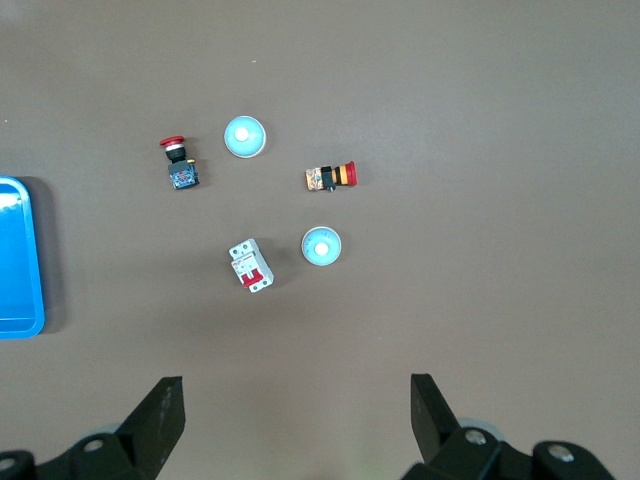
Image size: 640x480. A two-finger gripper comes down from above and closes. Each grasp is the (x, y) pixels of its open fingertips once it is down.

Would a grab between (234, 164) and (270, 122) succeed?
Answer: Yes

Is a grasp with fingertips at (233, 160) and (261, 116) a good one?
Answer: Yes

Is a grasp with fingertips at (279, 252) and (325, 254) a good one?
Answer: No

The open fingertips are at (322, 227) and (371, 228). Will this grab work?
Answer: No

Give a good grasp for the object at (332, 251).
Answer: [[297, 244], [345, 244]]

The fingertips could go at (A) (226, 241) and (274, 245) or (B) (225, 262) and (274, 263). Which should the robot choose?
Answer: B

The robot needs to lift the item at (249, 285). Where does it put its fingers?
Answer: [[230, 276], [272, 254]]

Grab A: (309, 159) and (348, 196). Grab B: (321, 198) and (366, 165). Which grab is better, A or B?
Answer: A

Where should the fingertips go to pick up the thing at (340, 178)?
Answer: [[328, 160], [333, 195]]

